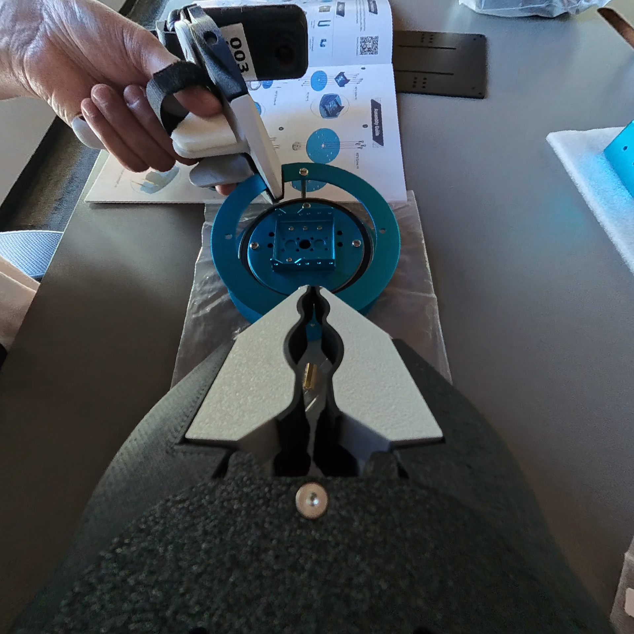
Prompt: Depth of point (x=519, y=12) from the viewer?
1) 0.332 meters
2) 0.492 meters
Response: 1)

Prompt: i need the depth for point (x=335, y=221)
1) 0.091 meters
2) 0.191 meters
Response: 2)

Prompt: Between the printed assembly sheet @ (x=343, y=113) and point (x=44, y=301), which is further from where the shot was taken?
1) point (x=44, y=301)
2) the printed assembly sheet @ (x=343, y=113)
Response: 2)

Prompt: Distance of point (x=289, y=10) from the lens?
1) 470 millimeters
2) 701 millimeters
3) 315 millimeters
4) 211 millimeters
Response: 4)

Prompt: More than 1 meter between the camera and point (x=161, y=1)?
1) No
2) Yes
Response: 2)

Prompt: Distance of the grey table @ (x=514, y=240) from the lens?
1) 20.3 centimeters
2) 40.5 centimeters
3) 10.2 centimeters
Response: 1)

